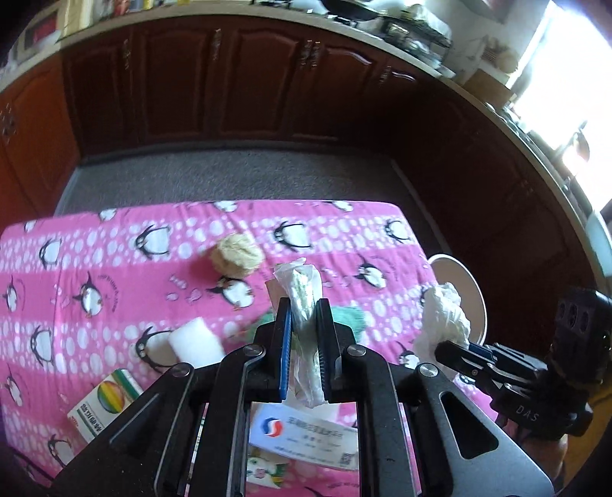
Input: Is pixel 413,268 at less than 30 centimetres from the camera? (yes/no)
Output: no
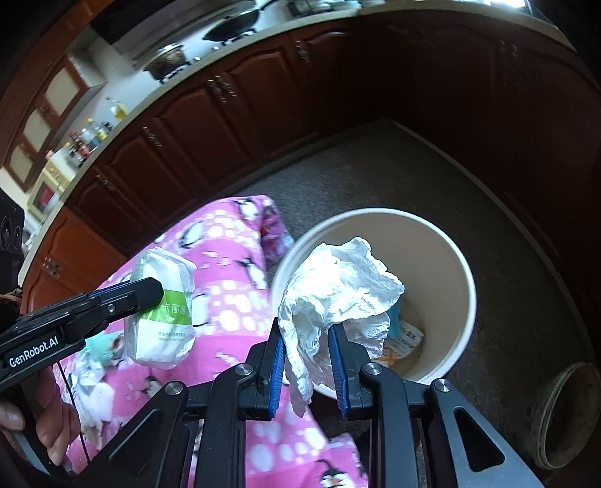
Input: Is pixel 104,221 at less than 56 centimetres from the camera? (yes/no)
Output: no
